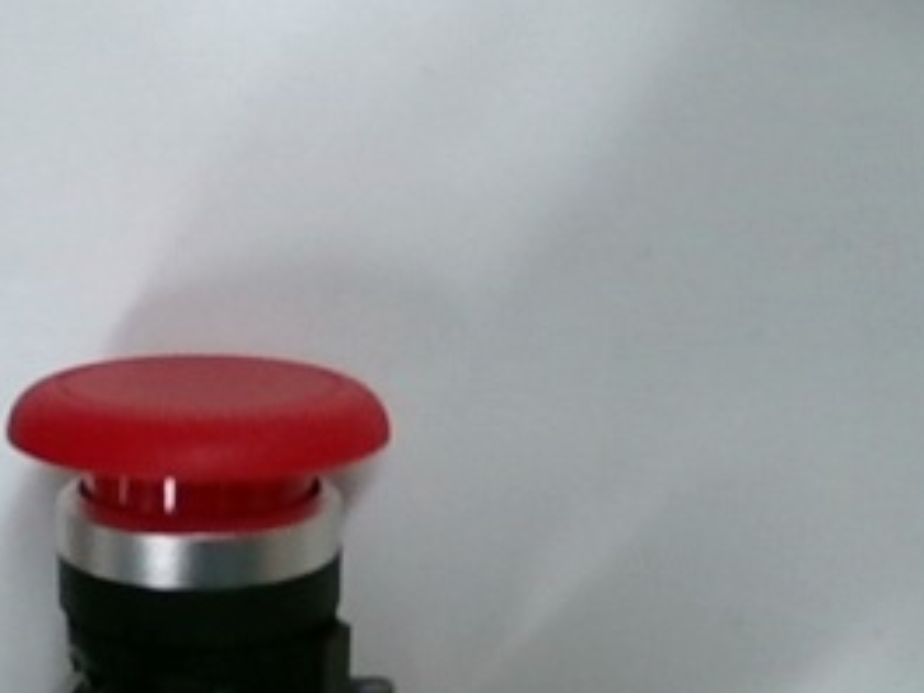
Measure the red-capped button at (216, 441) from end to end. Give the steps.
Real span ≈ 3.8 cm
Opposite edges: (15, 441), (383, 441)
Span in pixels = 383 - 15 = 368 px
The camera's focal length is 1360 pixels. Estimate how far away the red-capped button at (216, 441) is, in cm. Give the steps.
Distance = focal length × real span / span in pixels = 1360 × 3.8 / 368 = 14.0 cm
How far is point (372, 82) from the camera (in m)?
0.163
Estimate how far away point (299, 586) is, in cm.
13.9
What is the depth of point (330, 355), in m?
0.168
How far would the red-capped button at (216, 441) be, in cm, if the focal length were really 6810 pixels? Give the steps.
Distance = focal length × real span / span in pixels = 6810 × 3.8 / 368 = 70.3 cm
